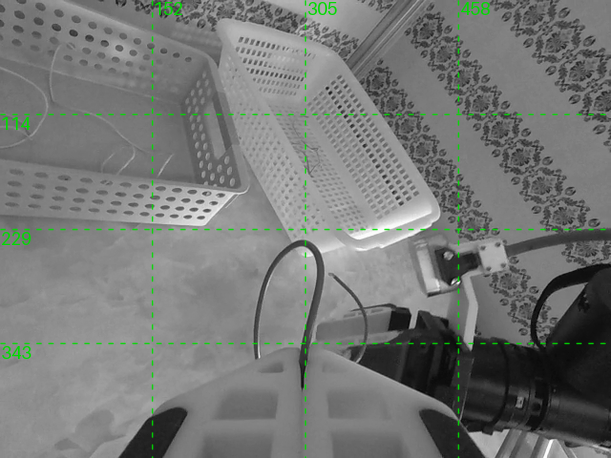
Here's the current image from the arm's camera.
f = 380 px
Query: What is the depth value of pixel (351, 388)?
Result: 72 millimetres
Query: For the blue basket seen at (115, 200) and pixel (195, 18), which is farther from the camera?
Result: pixel (195, 18)
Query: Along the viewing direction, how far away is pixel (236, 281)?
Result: 417 millimetres
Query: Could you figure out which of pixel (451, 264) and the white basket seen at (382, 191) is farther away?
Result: the white basket seen at (382, 191)
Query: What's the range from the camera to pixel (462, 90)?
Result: 685 millimetres
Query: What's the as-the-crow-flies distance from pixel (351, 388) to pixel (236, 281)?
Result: 354 millimetres
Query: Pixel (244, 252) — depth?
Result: 444 millimetres
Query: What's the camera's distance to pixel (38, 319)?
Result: 289 millimetres
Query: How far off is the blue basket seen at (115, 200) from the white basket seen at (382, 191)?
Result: 415 millimetres
